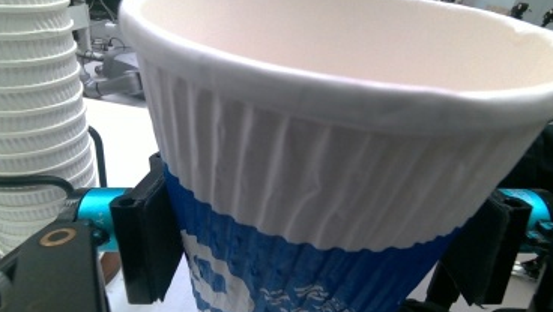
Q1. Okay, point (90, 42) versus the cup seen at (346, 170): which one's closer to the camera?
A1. The cup seen at (346, 170).

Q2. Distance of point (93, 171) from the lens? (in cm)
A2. 26.3 cm.

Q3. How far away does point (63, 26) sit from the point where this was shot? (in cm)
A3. 20.0 cm.

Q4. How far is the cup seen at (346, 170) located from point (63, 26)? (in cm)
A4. 22.2 cm.

